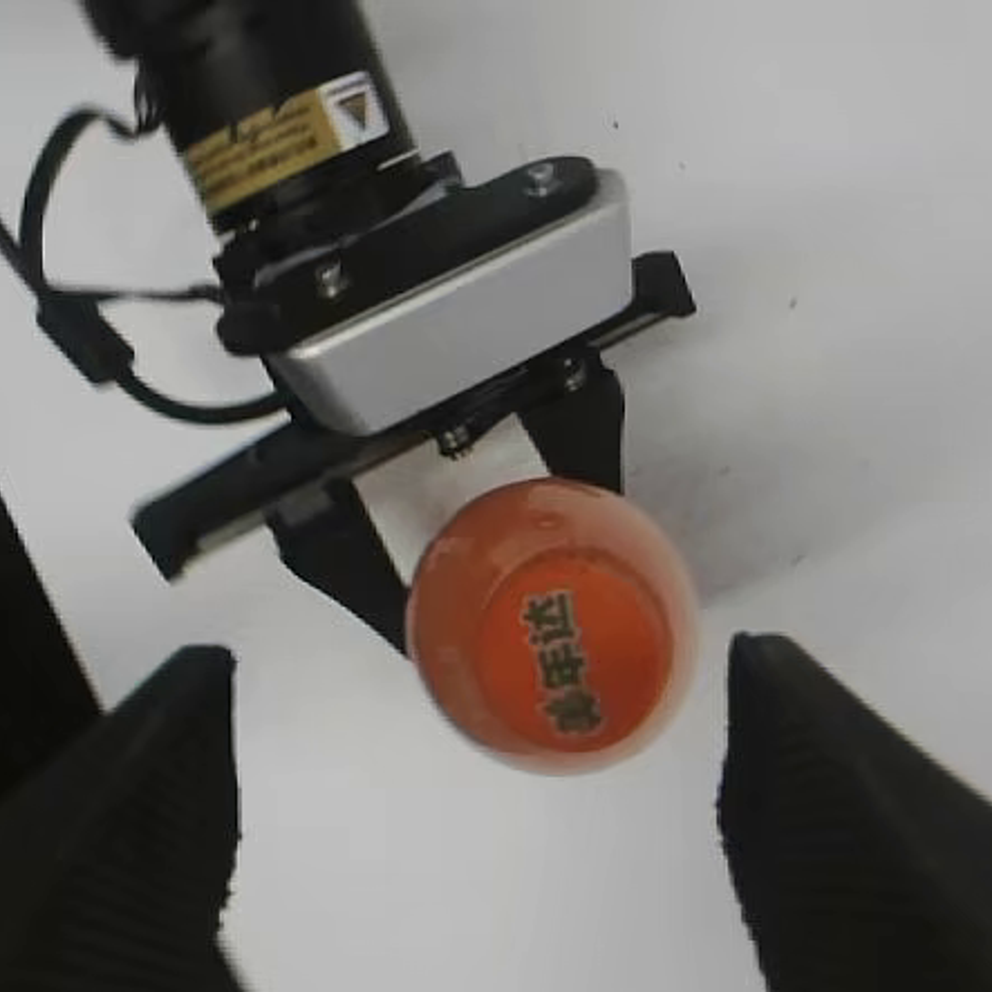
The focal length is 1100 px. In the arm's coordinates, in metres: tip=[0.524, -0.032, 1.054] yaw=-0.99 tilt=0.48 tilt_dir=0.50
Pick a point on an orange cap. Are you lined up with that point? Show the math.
Orange cap: at (554, 605)
Spot straight below the gripper: (467, 672)
Offset right in the picture ~ 0.013 m
Offset up in the picture ~ 0.011 m
Picture right, in the arm's axes = (cos(yaw), sin(yaw)) = (cos(-0.99), sin(-0.99)) = (0.549, -0.836)
Picture up, in the arm's axes = (-sin(yaw), cos(yaw)) = (0.836, 0.549)
Move = offset right * picture right + offset up * picture up = 0.013 * (0.549, -0.836) + 0.011 * (0.836, 0.549) = (0.016, -0.005) m
Goal = tip + move = (0.524, -0.032) + (0.016, -0.005) = (0.540, -0.037) m
Length of the move = sqrt(0.016**2 + (-0.005)**2) = 0.017 m
Lined up (within 0.02 m)? 0.017 < 0.02, so yes
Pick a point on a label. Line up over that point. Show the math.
Label: at (272, 146)
Spot straight below the gripper: (467, 672)
Offset right in the picture ~ -0.041 m
Offset up in the picture ~ 0.112 m
Picture right, in the arm's axes = (cos(yaw), sin(yaw)) = (cos(-0.99), sin(-0.99)) = (0.549, -0.836)
Picture up, in the arm's axes = (-sin(yaw), cos(yaw)) = (0.836, 0.549)
Move = offset right * picture right + offset up * picture up = -0.041 * (0.549, -0.836) + 0.112 * (0.836, 0.549) = (0.071, 0.096) m
Goal = tip + move = (0.524, -0.032) + (0.071, 0.096) = (0.595, 0.064) m
Length of the move = sqrt(0.071**2 + 0.096**2) = 0.119 m
Lined up before the move (within 0.02 m)? 0.119 >= 0.02, so no
